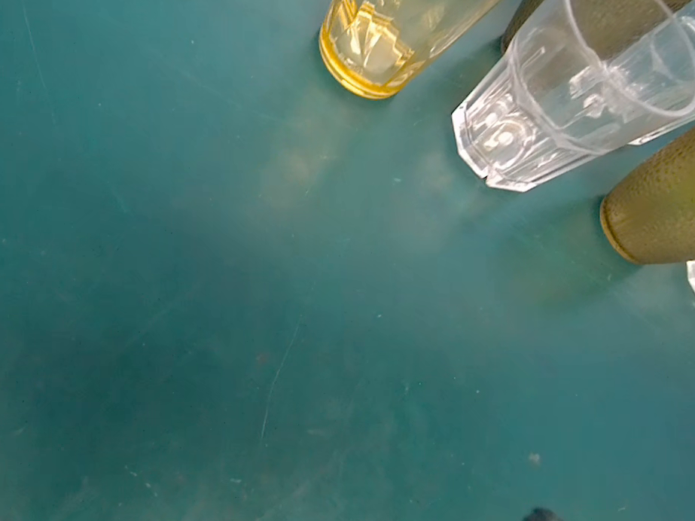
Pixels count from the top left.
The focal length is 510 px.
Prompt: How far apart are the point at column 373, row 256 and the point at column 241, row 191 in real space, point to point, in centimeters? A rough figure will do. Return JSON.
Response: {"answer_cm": 7}

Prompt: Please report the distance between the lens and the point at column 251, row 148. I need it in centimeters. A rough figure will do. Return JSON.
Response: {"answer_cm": 24}

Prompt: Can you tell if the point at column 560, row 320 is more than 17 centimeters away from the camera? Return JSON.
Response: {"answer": true}

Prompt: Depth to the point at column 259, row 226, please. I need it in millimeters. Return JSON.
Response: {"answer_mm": 234}

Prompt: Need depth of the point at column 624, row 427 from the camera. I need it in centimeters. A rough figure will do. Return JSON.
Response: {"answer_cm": 31}

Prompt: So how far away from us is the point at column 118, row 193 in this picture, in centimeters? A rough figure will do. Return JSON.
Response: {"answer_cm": 21}

